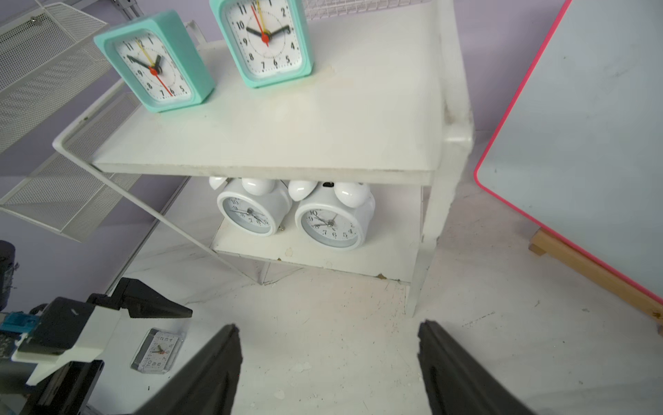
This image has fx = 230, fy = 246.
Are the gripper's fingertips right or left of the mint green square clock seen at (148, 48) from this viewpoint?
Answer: Right.
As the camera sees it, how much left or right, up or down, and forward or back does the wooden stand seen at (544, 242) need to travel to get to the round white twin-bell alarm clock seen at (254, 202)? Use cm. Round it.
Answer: Left by 41 cm; up by 6 cm; back by 9 cm.
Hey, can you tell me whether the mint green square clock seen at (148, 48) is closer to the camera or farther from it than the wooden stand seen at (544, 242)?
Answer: Closer.
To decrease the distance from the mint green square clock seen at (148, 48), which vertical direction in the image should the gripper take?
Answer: Up.
